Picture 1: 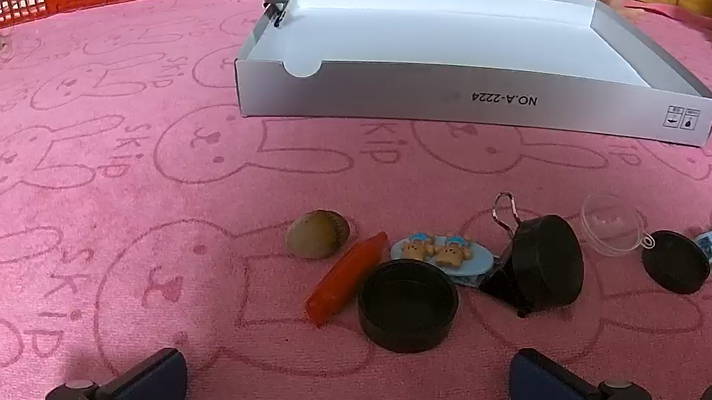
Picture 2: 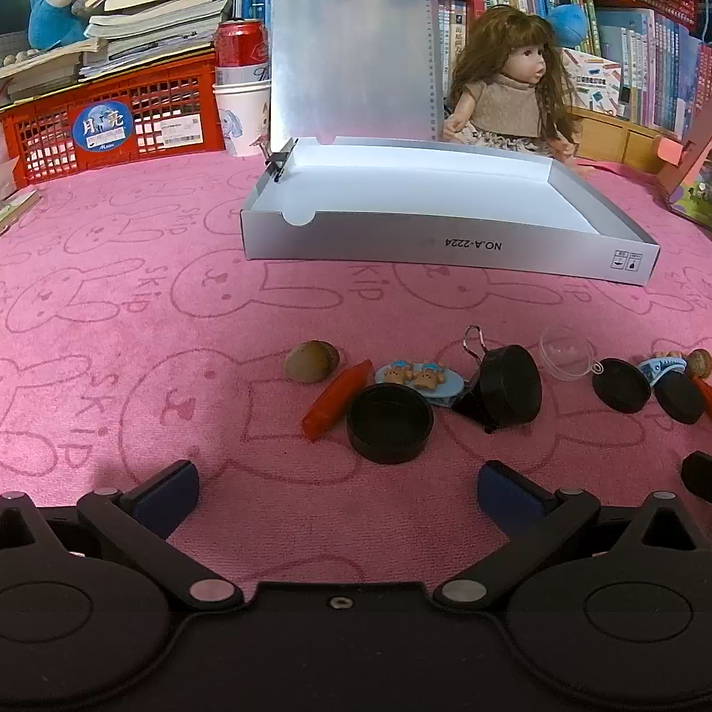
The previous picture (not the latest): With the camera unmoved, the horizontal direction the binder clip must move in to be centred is left.
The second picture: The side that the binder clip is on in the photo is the right.
